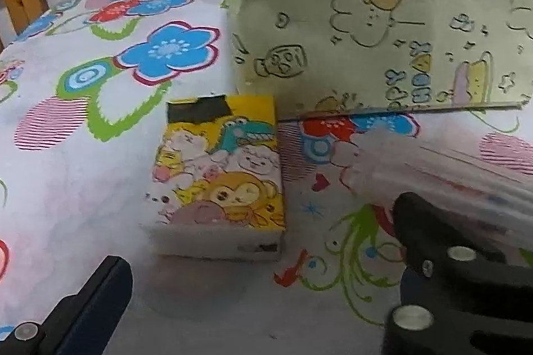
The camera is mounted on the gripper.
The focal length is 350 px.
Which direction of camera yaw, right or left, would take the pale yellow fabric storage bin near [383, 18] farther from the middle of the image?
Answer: left
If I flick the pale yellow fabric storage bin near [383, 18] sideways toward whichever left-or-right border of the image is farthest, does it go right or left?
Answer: left
